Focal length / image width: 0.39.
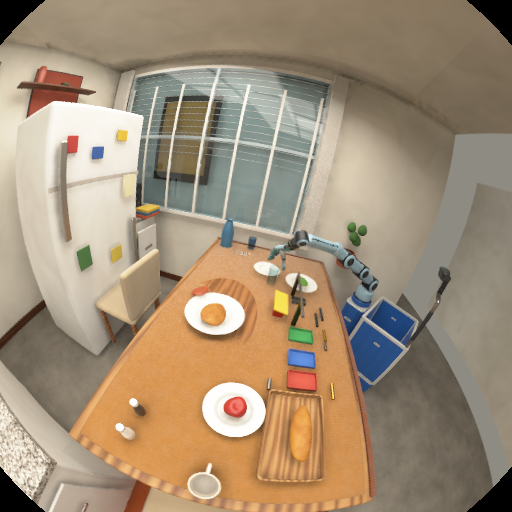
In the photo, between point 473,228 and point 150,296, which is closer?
point 150,296

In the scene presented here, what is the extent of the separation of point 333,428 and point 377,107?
7.829 ft

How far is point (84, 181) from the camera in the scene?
32.75 inches

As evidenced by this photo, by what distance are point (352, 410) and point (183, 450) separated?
2.135 feet

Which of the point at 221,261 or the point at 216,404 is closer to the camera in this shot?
the point at 216,404

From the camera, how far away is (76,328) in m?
1.045

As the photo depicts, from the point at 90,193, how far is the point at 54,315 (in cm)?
124.4

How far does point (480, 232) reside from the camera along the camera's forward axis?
1.827 m

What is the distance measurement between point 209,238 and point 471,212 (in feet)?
14.764

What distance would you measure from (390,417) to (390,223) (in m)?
1.937

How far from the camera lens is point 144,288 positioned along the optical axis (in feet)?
3.960

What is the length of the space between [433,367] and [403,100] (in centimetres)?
317.9

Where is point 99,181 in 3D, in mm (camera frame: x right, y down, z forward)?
(-1029, -490, 966)

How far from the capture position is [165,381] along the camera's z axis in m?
0.589

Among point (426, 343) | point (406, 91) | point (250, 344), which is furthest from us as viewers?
point (426, 343)

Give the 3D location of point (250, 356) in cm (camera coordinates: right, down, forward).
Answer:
(-2.4, 43.6, 79.2)

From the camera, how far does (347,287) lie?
2133mm

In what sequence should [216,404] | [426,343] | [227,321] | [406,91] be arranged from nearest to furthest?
[216,404] → [227,321] → [406,91] → [426,343]

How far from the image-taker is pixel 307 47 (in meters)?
0.949

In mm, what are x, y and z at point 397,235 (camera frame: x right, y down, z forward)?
(1541, -223, 1791)

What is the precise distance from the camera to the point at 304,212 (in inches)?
69.21

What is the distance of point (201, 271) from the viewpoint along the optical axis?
4.308ft

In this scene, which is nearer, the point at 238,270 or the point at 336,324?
the point at 336,324
